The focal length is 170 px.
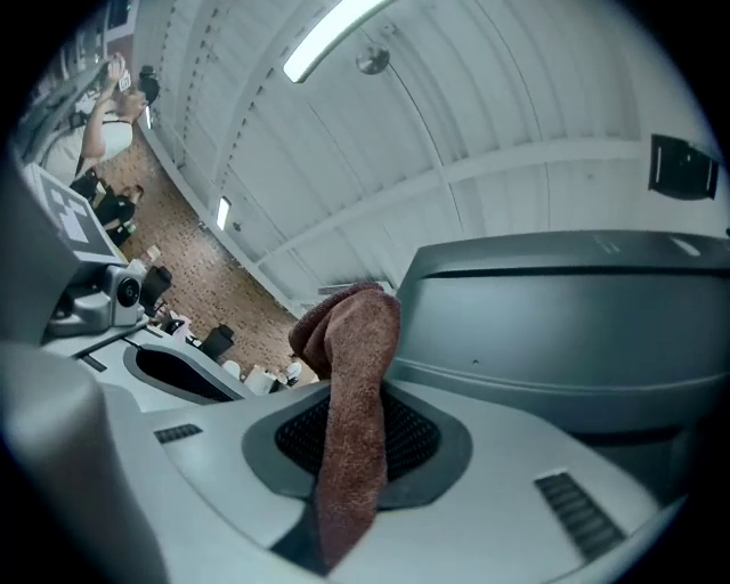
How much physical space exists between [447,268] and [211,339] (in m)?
3.719

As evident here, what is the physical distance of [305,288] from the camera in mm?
3507

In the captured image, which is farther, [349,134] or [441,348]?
[349,134]

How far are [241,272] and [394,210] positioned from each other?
142.73 inches

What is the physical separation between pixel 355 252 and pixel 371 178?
963 millimetres

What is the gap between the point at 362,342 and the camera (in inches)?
3.63

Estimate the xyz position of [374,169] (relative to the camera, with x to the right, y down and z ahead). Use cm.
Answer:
(8.7, -103.2, 127.8)

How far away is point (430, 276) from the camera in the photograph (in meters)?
0.211

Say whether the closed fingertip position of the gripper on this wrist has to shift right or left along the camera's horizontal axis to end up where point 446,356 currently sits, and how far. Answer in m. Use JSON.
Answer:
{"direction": "right", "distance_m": 0.074}

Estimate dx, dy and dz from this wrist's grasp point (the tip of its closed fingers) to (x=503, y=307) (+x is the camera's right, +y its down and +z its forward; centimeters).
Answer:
(13.1, -3.9, 2.2)

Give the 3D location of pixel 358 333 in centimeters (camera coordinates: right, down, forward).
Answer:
(-0.3, 2.4, 9.5)

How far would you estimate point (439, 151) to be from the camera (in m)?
0.963

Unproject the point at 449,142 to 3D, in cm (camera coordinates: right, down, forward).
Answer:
(58.6, -102.2, 88.5)

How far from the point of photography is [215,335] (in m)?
2.458

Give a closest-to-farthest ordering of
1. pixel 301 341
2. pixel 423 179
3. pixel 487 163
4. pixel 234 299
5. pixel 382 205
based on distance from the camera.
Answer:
pixel 301 341, pixel 487 163, pixel 423 179, pixel 382 205, pixel 234 299

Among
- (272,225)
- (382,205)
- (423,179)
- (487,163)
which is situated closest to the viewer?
(487,163)

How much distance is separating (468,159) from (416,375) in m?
1.402

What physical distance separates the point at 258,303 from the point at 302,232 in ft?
7.911

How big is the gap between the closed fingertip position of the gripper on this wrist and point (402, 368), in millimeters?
53

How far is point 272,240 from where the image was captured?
2.763 m

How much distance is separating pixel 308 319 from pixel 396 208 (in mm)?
1597

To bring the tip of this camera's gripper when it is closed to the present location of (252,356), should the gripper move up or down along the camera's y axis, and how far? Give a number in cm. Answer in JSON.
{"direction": "down", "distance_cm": 147.1}

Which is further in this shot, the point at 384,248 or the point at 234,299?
the point at 234,299

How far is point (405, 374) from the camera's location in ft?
0.438

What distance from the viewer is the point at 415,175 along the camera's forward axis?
1.177 m

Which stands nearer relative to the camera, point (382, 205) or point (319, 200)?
point (382, 205)

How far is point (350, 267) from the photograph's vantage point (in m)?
2.426
